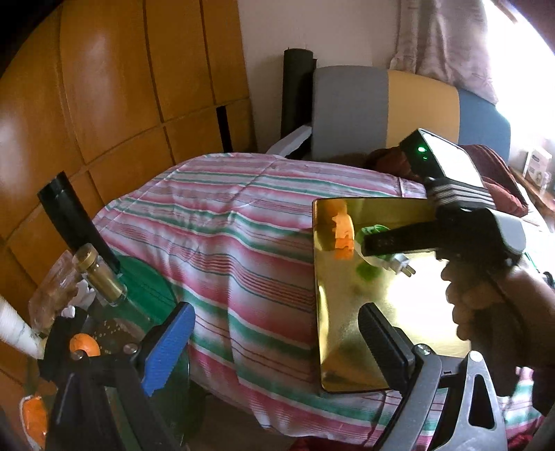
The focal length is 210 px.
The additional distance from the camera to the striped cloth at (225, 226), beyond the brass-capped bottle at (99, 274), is 5 inches.
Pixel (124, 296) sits 11 inches from the camera.
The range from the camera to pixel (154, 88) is 23 inches.
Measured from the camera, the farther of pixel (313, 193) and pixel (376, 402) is pixel (313, 193).
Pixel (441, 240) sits 5 inches from the camera.
